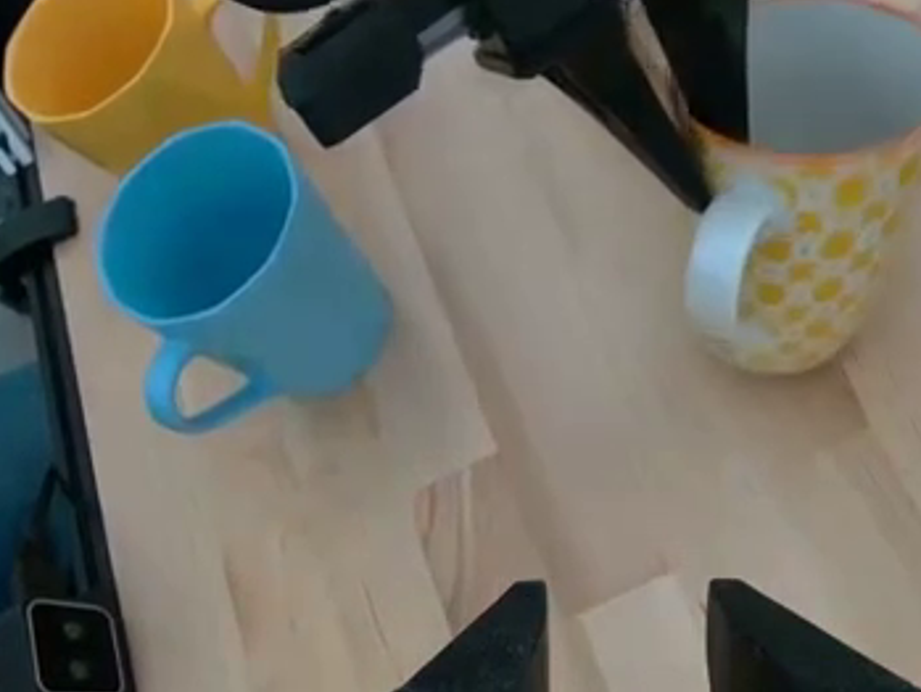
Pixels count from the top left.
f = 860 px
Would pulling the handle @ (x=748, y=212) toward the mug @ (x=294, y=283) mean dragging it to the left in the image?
yes

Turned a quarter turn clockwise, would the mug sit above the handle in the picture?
yes

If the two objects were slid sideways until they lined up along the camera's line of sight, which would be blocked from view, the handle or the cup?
the cup

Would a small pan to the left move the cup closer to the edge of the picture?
no

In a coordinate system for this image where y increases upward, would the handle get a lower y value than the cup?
yes

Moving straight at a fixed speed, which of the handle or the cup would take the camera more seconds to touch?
the cup

